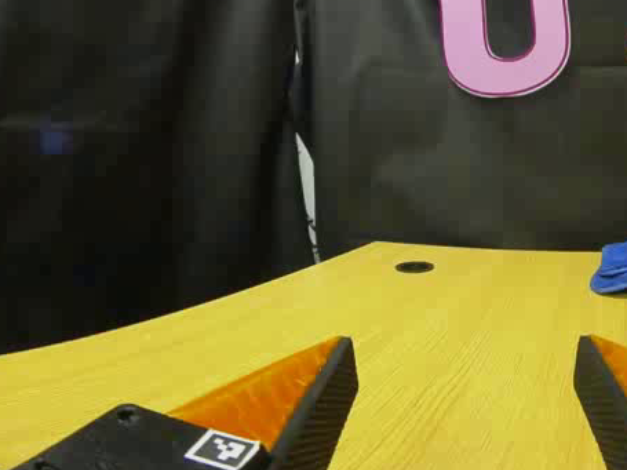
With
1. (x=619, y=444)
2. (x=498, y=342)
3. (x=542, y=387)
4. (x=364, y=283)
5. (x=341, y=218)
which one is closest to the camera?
(x=619, y=444)

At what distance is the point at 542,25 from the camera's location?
61.2 centimetres

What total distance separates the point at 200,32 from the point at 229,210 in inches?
14.65

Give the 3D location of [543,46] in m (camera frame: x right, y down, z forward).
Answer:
(0.389, -0.375, 0.625)

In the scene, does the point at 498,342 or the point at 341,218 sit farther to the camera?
the point at 341,218

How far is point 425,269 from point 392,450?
410 millimetres

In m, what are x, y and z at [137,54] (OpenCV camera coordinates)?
(-0.330, -0.315, 0.665)

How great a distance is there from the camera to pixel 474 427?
0.820ft

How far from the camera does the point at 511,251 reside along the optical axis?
669 mm

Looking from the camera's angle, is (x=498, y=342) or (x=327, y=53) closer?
(x=498, y=342)

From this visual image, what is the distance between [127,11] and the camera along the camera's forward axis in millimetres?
630

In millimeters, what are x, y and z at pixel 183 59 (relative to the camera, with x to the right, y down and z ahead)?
(-256, -330, 721)

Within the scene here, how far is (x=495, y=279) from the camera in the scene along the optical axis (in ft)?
1.789

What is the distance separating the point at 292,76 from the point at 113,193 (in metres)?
0.450

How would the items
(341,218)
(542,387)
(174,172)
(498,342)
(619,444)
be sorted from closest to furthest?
(619,444) → (542,387) → (498,342) → (174,172) → (341,218)

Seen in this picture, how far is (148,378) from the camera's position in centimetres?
35.1

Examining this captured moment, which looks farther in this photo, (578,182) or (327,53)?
(327,53)

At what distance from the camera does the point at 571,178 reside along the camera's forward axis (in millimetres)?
667

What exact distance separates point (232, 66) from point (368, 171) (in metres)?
0.355

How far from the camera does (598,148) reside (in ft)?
2.025

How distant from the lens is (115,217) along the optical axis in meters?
0.707

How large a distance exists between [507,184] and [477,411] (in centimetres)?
59.6

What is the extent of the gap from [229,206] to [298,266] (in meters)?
0.204
